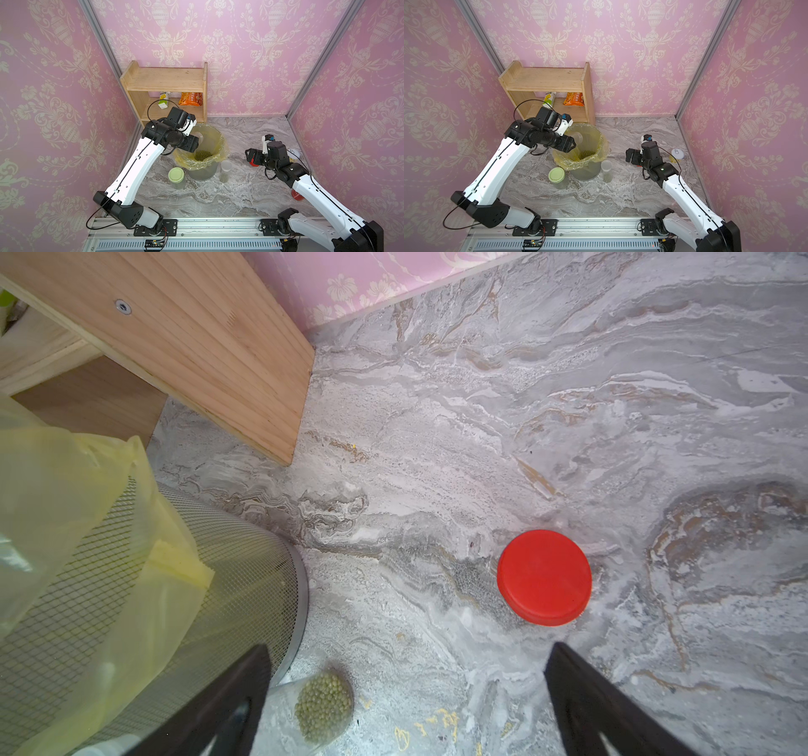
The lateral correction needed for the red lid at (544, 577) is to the right.
